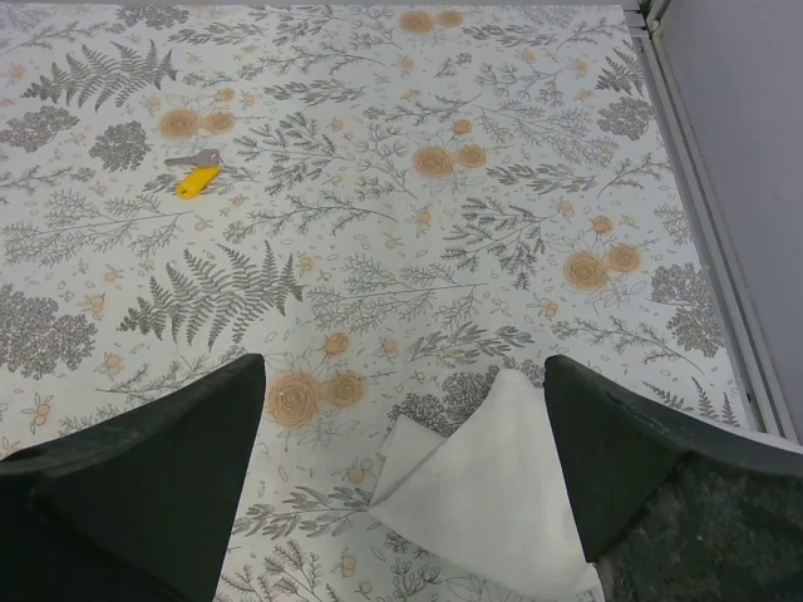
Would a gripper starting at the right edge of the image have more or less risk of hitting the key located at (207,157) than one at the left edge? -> less
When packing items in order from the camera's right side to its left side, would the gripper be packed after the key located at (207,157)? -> no
